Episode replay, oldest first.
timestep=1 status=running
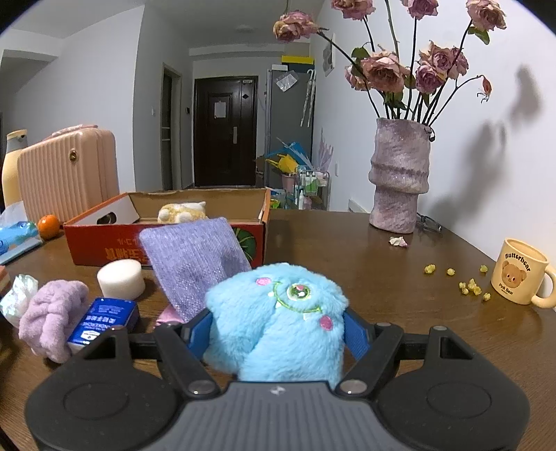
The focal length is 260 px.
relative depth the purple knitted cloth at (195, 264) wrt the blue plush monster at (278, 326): 83 millimeters
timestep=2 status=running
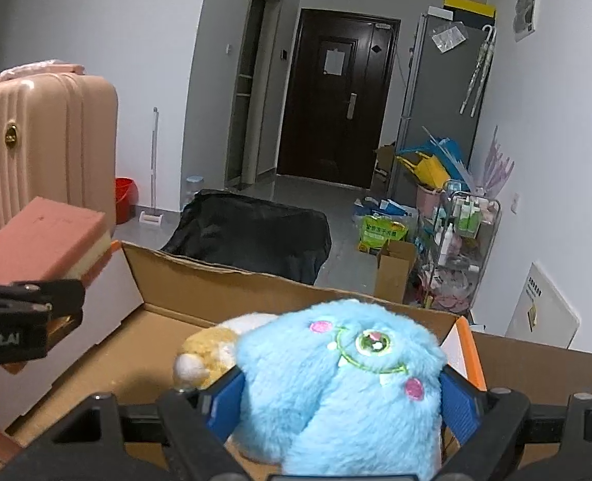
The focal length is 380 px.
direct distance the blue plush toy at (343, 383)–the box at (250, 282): 220 millimeters
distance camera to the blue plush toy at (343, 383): 118 millimeters
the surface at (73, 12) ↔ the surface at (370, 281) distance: 3259 millimeters
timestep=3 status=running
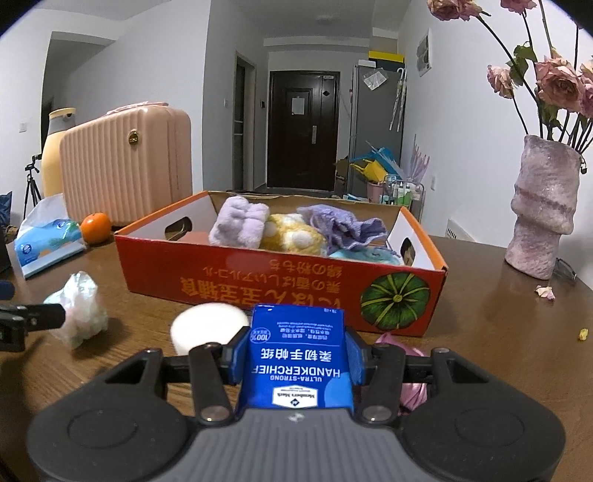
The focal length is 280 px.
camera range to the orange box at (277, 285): 236 millimeters
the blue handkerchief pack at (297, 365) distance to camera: 117 millimeters
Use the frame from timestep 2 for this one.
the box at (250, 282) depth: 331 millimeters
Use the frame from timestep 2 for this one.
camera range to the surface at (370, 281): 2297 millimeters
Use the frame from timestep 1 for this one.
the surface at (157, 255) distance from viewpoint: 202 millimeters
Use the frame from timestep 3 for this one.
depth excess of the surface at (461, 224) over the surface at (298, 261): 935 millimeters
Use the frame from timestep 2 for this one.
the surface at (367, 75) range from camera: 4220 millimeters
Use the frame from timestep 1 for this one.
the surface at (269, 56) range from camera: 3751 millimeters
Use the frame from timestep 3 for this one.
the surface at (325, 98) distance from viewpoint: 3978 millimeters
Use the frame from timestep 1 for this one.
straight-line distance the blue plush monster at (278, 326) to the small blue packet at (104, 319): 183 millimeters
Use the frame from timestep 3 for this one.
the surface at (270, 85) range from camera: 3982 millimeters
